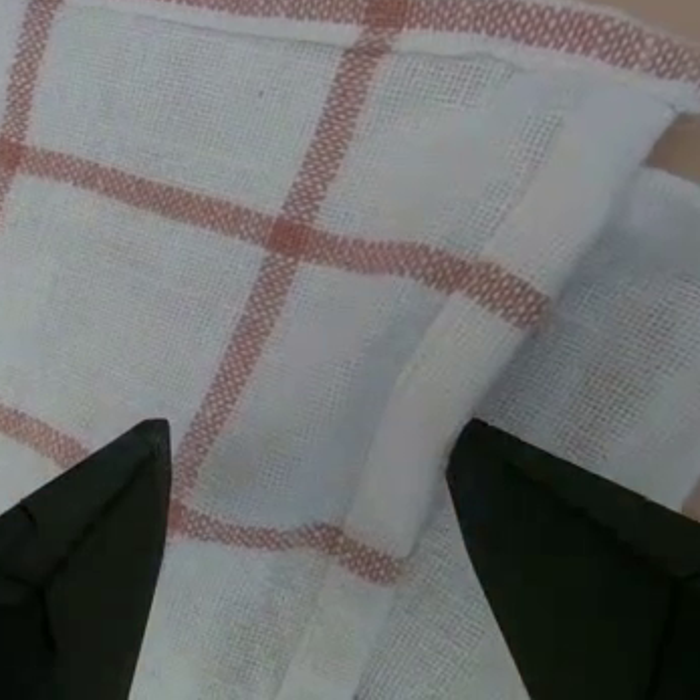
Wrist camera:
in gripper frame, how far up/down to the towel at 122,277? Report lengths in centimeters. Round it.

It's 2 centimeters up.

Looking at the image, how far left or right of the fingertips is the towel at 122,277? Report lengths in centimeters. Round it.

It's 4 centimeters left.

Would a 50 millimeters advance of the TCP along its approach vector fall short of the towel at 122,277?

No

